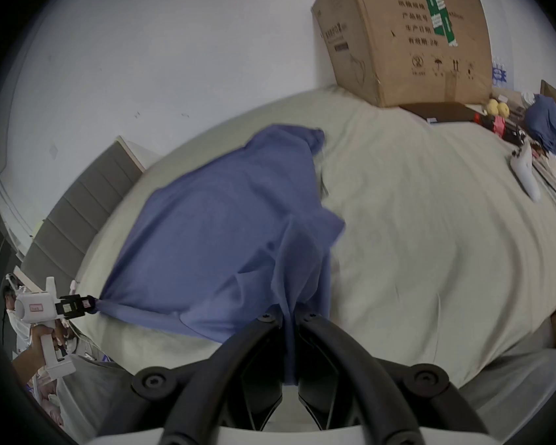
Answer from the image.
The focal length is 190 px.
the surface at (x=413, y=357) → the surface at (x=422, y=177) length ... 24.0 centimetres
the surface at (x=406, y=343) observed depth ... 11.1 centimetres
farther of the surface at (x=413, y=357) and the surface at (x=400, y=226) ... the surface at (x=400, y=226)
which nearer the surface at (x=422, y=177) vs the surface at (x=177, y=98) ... the surface at (x=422, y=177)
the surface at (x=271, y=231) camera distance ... 24.6 centimetres
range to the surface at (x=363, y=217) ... 21.5 centimetres
